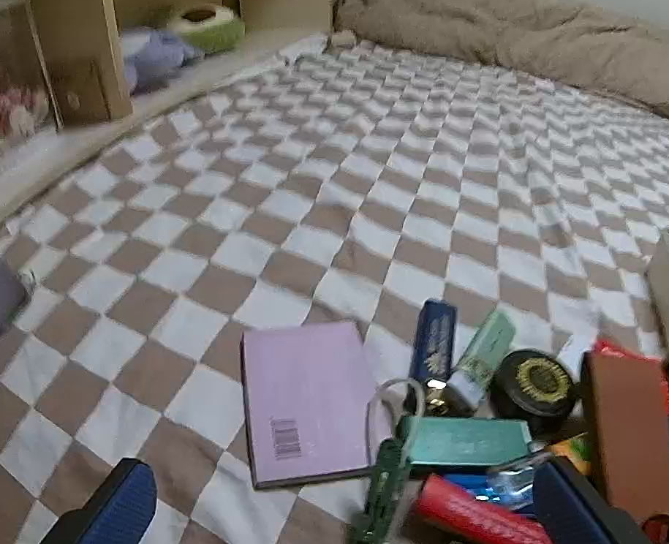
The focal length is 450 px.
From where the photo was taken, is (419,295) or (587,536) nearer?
(587,536)

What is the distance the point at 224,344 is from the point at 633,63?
1.083 meters

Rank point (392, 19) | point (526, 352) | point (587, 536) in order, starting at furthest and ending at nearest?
point (392, 19)
point (526, 352)
point (587, 536)

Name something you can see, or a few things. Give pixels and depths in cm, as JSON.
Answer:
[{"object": "wooden shelf", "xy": [110, 14], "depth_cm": 40.9}]

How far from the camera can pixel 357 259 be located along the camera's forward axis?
31.4 centimetres

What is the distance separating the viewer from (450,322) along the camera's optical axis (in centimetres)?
25.9

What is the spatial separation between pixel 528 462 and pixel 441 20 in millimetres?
977

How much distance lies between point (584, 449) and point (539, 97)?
0.743 m

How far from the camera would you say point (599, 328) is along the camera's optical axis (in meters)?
0.277

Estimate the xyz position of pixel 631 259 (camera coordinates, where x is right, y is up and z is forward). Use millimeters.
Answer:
(276, 21, 355)

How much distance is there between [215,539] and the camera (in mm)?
156

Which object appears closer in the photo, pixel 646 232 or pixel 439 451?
pixel 439 451

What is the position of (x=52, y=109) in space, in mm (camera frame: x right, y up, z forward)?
(-354, 219, 464)

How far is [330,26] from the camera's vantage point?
38.30 inches

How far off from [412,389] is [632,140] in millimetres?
672

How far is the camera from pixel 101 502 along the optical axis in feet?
0.255

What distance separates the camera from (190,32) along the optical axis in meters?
0.684

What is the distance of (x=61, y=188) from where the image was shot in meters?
0.390
